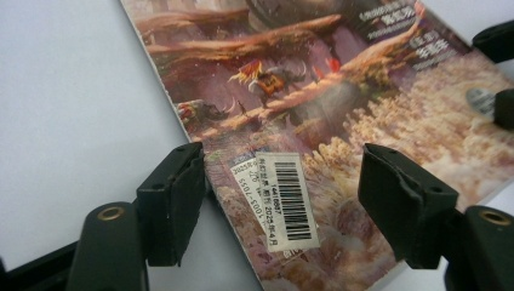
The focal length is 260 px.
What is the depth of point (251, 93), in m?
0.118
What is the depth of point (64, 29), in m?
0.141
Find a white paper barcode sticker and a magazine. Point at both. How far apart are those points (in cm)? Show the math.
White paper barcode sticker: pixel (291, 233), depth ≈ 8.7 cm
Magazine: pixel (301, 79), depth ≈ 13.1 cm
Difference across the image ≈ 6.3 cm
Depth difference = 13.1 - 8.7 = 4.4 cm
Straight-line distance = √(difference across the image² + depth difference²) = √(6.3² + 4.4²) = 7.7 cm
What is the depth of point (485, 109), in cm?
14.5
